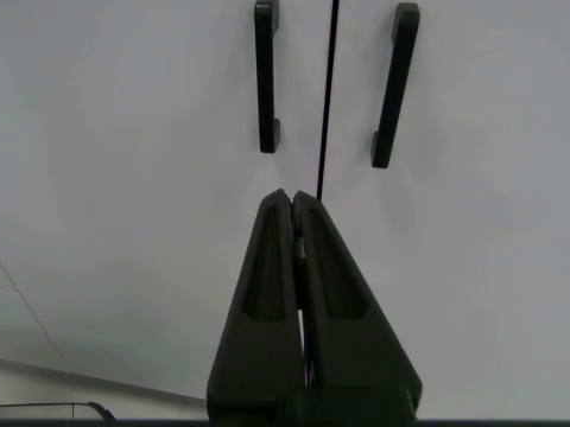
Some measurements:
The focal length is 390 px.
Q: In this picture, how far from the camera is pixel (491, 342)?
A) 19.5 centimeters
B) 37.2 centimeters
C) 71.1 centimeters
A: B
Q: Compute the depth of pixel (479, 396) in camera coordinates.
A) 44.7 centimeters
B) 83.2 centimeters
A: A
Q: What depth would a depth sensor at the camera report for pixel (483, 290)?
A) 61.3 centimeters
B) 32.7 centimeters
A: B
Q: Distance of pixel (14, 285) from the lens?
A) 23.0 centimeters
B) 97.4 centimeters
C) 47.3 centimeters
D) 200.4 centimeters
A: C
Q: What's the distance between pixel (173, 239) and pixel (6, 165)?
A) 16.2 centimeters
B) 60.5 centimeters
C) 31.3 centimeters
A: A
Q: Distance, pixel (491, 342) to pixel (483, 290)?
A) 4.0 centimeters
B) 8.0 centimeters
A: B
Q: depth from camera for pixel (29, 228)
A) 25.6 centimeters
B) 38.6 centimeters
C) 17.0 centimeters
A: B
